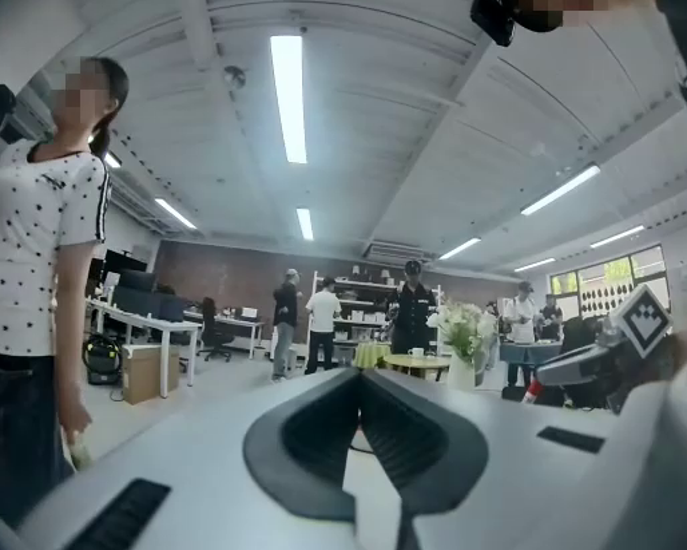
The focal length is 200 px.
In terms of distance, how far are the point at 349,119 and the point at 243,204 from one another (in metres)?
2.574

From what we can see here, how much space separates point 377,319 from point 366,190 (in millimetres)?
2728

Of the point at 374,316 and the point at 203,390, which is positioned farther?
the point at 374,316

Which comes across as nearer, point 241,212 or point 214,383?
point 214,383

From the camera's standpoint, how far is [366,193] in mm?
2927

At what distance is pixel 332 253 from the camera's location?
4.799 m

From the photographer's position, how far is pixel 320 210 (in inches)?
139.96

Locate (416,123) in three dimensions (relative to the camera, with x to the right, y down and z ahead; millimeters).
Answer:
(709, -1513, 1654)

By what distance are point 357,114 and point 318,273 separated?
3.463 m

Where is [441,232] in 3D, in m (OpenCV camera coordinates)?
(2.023, -0.887, 3.845)

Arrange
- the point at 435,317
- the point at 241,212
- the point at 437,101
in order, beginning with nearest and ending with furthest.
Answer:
the point at 435,317 < the point at 437,101 < the point at 241,212

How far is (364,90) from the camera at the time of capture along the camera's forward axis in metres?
1.384

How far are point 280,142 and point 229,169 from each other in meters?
1.009

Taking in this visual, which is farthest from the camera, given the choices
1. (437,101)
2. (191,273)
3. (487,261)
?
(487,261)

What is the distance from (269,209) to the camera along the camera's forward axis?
134.77 inches

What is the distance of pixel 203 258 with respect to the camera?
4286 mm

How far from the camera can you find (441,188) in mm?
2550

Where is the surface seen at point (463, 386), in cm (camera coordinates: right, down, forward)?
(28.8, 27.4, 41.1)

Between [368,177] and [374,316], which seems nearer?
[368,177]

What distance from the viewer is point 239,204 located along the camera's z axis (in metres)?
3.431

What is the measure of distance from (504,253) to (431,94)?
484.0 cm

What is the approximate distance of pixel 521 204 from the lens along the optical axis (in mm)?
2473

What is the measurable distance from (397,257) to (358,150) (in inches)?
121.17
